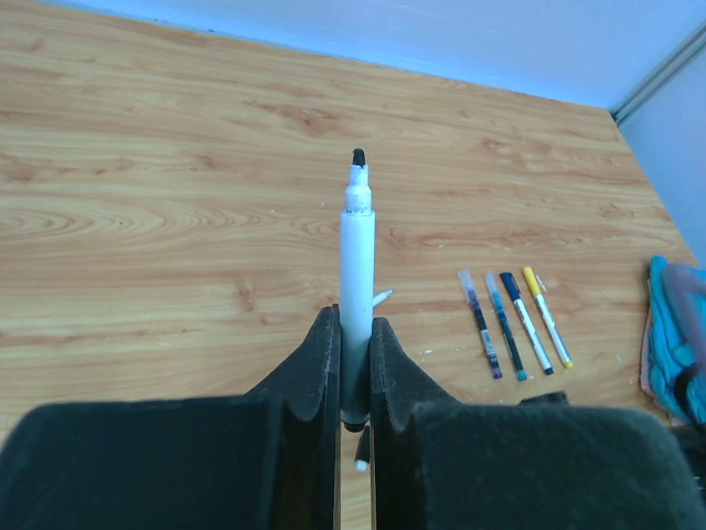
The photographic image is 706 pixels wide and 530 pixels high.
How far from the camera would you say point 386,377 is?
0.09 metres

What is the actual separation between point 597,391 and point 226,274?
18.65 inches

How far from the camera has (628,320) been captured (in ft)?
2.04

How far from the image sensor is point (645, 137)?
901mm

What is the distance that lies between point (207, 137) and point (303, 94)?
0.17m

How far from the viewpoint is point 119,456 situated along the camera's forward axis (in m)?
0.03

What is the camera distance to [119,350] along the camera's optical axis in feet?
1.26

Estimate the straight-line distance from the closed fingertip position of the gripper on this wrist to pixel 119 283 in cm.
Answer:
35.0

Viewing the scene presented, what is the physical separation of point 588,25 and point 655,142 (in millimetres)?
301

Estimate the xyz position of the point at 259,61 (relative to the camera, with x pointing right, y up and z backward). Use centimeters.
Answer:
(-14.7, 30.5, -62.8)

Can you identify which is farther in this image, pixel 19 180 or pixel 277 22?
pixel 277 22

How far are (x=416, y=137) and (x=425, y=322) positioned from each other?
1.011 feet

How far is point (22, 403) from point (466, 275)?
18.58 inches

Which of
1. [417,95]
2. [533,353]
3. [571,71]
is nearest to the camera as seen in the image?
[533,353]

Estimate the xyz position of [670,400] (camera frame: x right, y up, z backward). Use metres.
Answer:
(0.386, -0.163, -0.530)

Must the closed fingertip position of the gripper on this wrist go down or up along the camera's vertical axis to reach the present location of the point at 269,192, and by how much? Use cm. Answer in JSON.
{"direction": "up", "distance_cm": 11.1}

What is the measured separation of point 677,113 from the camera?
843mm

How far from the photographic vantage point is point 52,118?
18.62 inches

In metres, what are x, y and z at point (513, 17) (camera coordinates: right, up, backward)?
(0.254, 0.416, -0.705)

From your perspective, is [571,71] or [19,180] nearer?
[19,180]

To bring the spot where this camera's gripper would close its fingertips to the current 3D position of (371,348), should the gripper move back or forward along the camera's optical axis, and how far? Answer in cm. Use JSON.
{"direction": "back", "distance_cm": 4.0}

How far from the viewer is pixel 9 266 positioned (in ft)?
1.27

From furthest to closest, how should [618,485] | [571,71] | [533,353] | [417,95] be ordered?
[571,71] > [417,95] > [533,353] > [618,485]

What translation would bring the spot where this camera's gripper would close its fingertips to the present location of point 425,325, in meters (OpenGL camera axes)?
(0.077, -0.047, -0.354)

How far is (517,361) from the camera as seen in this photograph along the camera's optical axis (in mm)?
513

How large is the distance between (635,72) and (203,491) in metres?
1.09
